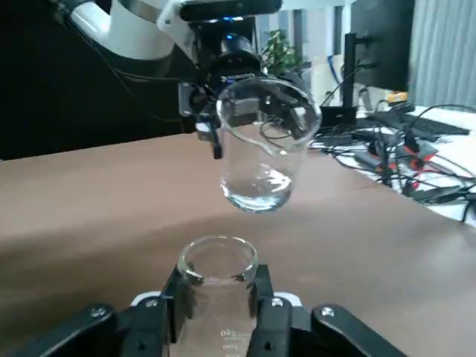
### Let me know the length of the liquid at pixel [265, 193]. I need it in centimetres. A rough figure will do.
Approx. 8 centimetres.

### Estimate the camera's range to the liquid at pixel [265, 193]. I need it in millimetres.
Approx. 308 millimetres.

